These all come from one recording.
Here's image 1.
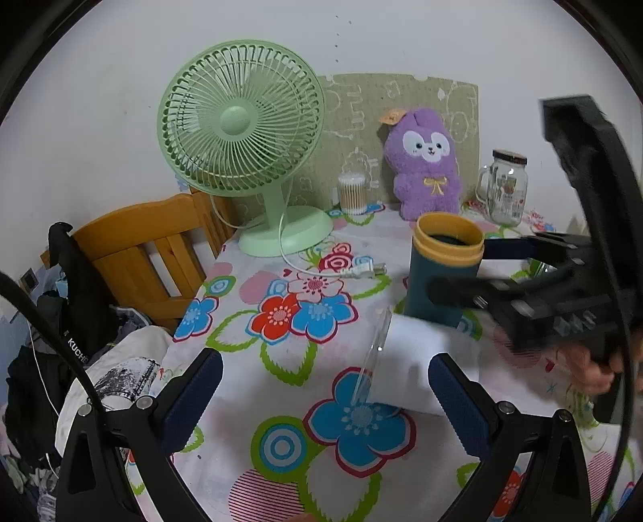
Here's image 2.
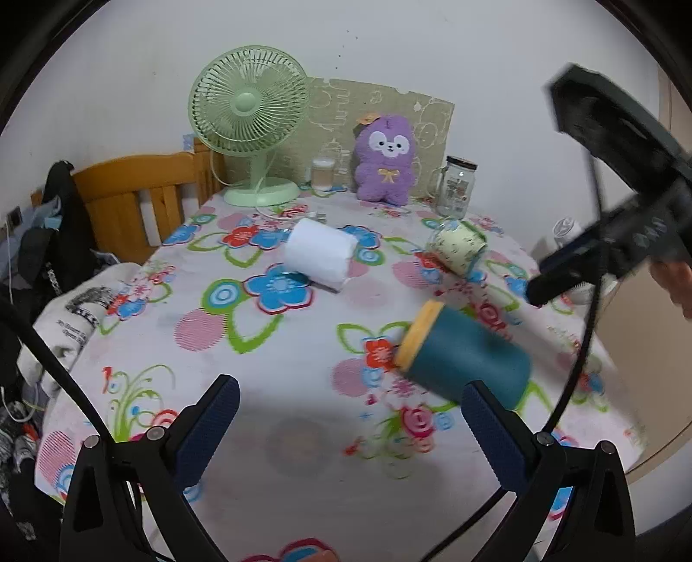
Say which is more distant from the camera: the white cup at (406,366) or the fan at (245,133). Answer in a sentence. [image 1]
As for the white cup at (406,366) and the fan at (245,133), the farther away is the fan.
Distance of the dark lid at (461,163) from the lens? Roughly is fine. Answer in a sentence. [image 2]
The distance between the lens and the dark lid at (461,163) is 476 mm.
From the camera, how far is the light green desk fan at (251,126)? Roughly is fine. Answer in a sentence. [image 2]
The picture puts the light green desk fan at (251,126) at a depth of 355 mm.
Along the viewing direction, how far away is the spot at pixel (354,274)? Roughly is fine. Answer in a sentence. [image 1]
From the lens, the spot at pixel (354,274) is about 307 mm away.
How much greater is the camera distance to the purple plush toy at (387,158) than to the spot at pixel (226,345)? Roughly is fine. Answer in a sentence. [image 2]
The purple plush toy at (387,158) is more remote from the camera than the spot at pixel (226,345) by 286 mm.
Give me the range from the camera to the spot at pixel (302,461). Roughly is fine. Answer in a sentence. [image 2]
The camera depth at the spot at pixel (302,461) is 156 mm.
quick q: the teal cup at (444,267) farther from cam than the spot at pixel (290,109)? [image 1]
no
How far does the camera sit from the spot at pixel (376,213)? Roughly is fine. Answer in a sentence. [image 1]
The spot at pixel (376,213) lies at roughly 468 mm from the camera.
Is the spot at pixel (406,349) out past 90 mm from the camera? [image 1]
yes
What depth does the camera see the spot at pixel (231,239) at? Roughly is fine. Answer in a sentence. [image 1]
Relative to the camera, the spot at pixel (231,239) sits at a depth of 457 mm.
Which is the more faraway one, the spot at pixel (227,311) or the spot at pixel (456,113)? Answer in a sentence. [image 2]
Of the spot at pixel (227,311) and the spot at pixel (456,113), the one farther from the camera is the spot at pixel (456,113).
